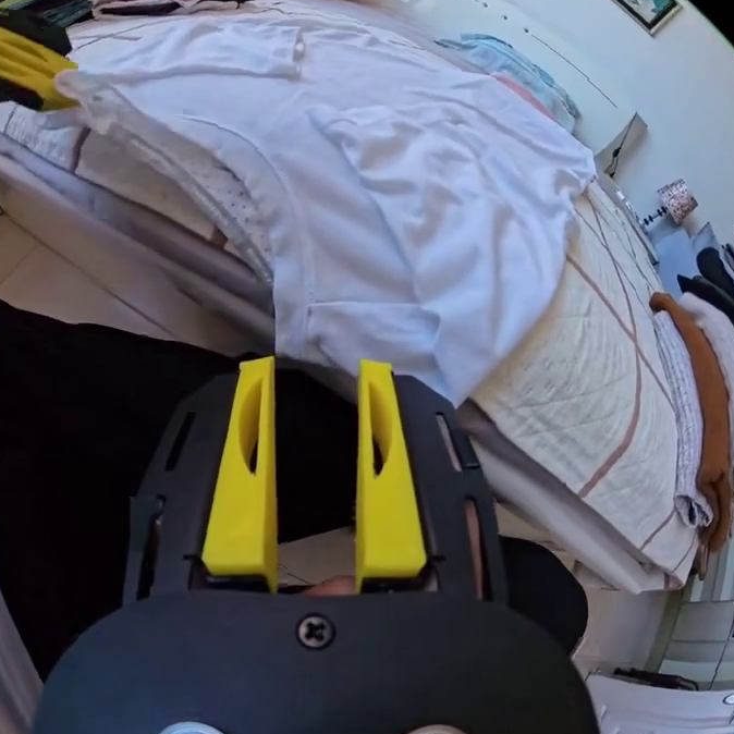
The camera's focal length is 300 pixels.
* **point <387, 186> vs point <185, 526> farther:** point <387, 186>
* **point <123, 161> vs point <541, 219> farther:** point <541, 219>
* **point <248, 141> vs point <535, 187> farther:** point <535, 187>
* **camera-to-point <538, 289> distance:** 0.196 m
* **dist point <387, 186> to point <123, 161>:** 0.210 m
